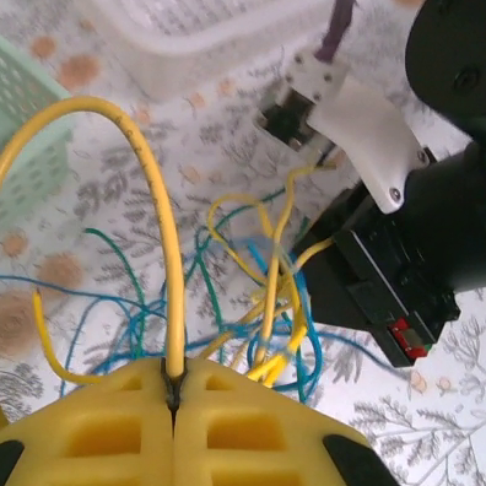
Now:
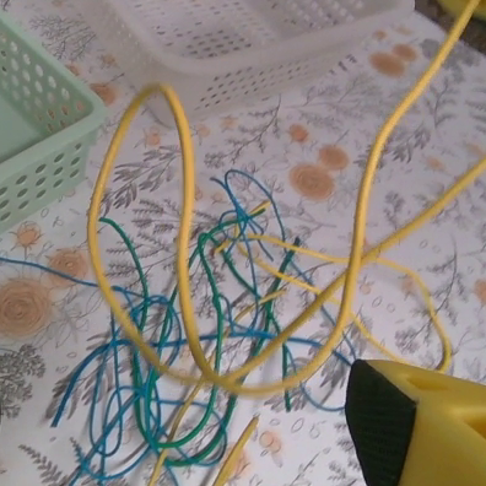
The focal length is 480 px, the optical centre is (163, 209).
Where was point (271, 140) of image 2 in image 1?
hidden
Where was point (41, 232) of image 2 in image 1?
[27, 238]
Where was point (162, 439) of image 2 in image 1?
hidden
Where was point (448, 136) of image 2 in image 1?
hidden
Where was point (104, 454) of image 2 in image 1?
hidden
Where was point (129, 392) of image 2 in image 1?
hidden
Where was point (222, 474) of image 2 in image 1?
out of view
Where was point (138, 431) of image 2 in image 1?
hidden
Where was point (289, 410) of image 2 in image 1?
hidden
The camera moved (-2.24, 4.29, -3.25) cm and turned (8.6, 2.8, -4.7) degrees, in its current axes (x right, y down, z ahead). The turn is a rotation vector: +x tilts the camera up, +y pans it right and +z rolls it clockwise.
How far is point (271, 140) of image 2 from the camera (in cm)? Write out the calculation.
Match in image 1: hidden, so can't triangulate
Depth by eye ≈ 43.6 cm
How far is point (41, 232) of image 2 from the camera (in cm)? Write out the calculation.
Match in image 1: (27, 238)
Lens distortion: small
Without the rotation = (27, 238) rotated by (-8.6, -2.8, 4.7) degrees = (-7, 300)
Parallax in y = 300 - 232 = 68 px
Pixels from centre = 300 - 209 = 91 px
Depth = (focal length · move down - pixels from centre · move ahead) / parallax = (480 · 4.29 - 91 · (-3.25)) / 68 = (2059.2 - (-295.75)) / 68 = 2354.95 / 68 = 34.6 cm
